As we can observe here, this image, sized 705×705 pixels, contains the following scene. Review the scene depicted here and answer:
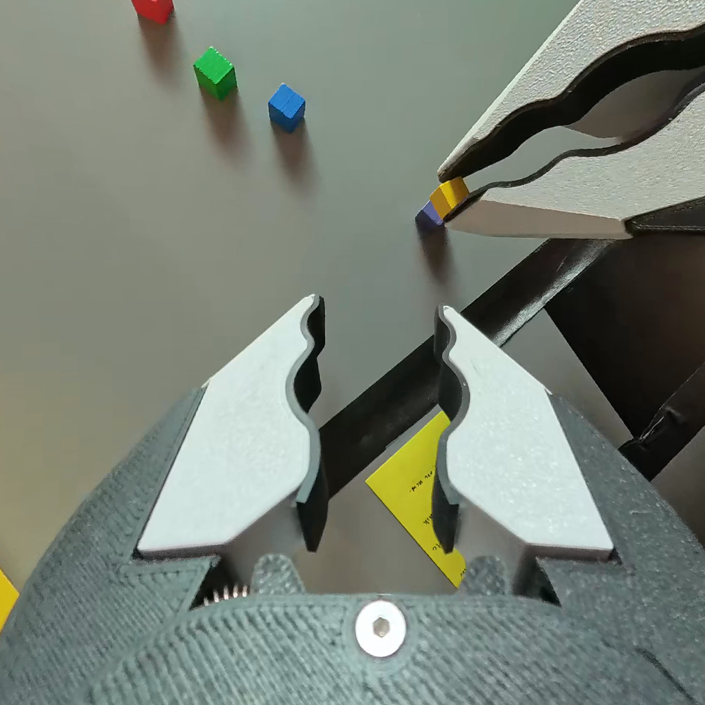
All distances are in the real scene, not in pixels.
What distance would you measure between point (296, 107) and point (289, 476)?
5.52 inches

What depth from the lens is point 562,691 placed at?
0.04m

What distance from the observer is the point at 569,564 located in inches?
2.32

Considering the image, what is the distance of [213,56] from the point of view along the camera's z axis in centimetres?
15.2

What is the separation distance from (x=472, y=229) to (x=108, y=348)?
13.7 centimetres

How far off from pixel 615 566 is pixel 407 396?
0.12 m

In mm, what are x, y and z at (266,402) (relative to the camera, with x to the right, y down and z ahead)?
(-18, 11, 92)

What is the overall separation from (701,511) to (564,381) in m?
0.10

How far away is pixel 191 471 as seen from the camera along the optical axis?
0.255 feet

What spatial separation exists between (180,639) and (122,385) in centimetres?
12.4

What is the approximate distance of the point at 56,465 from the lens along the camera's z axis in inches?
6.02

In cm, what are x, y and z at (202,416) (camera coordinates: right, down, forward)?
(-3.1, 1.3, 9.0)

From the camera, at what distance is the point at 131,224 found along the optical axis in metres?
0.16

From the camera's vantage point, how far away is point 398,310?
17.3cm

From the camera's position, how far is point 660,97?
0.422ft

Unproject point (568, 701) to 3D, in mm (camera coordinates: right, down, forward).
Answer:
(24, 37, 43)

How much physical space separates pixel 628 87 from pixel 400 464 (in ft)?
0.51

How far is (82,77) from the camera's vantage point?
0.15m
